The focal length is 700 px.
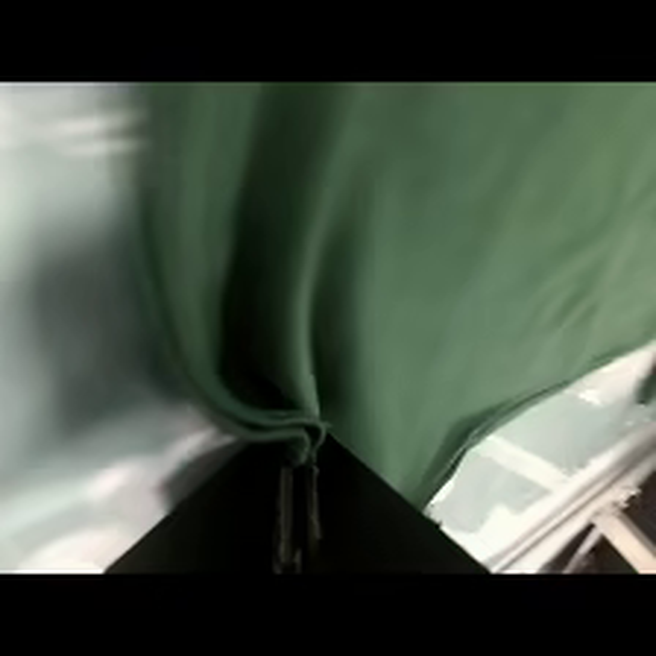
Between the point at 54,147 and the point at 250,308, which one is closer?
the point at 54,147

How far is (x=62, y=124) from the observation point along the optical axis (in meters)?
0.10

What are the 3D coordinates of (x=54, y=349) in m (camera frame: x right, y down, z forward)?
(-0.044, 0.002, 0.122)

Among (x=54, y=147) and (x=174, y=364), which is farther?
(x=174, y=364)

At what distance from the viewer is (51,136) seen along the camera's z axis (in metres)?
0.10

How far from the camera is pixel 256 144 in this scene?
0.408 feet

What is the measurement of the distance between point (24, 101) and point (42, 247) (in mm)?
23

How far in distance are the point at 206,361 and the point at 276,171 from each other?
42mm

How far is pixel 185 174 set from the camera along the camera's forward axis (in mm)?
117

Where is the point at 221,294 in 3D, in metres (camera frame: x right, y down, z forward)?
(-0.017, -0.009, 0.140)

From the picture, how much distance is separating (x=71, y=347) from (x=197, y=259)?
27mm

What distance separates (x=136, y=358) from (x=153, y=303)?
1.3 cm

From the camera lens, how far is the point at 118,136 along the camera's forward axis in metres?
0.11

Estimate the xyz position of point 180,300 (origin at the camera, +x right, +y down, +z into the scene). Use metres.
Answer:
(-0.024, -0.007, 0.132)

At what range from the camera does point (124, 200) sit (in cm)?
11.3

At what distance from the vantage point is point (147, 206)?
11.7 cm

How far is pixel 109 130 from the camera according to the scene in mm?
105

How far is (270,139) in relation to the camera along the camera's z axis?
12.6 centimetres

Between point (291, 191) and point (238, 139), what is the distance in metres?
0.02
